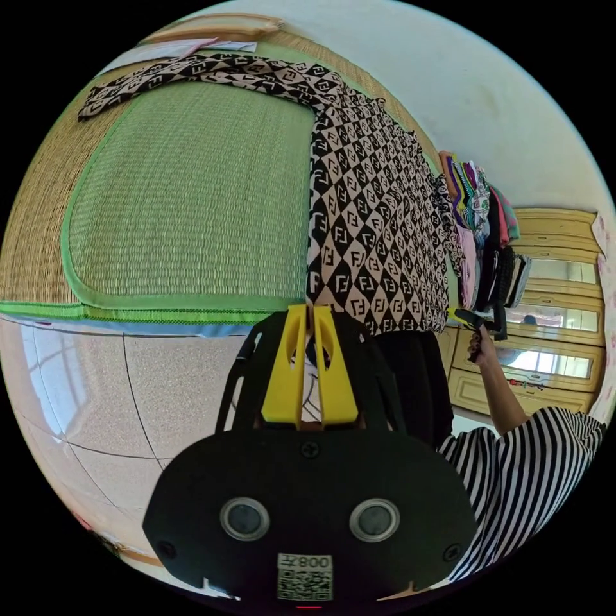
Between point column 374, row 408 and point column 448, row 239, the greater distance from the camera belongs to point column 448, row 239.
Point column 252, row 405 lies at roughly 6.3 cm from the camera.
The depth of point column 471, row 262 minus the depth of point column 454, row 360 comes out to -73.1 cm.
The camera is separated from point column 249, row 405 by 6.3 cm.
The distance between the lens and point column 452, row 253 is 49.3 cm.
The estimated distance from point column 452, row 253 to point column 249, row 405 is 71.1 cm.
